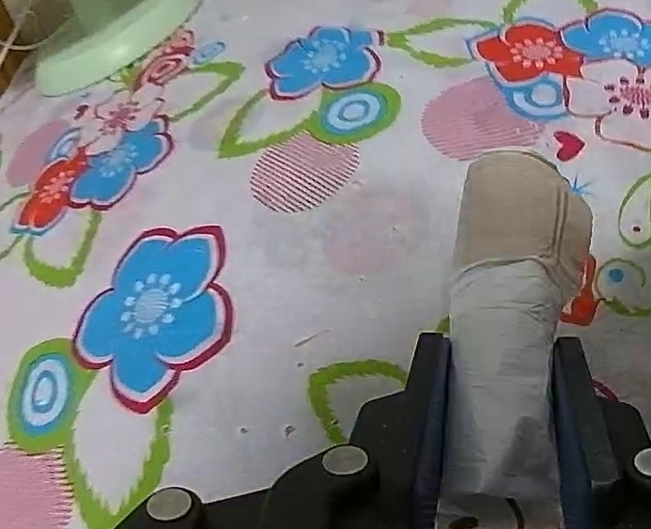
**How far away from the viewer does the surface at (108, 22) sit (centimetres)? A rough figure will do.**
44 cm

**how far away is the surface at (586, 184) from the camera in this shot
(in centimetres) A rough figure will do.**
21 cm

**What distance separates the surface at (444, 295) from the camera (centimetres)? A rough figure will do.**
20 cm

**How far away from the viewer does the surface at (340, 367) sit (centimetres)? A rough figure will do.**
20 cm

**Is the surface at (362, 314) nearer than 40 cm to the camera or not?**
Yep

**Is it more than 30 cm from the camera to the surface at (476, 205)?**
Nope

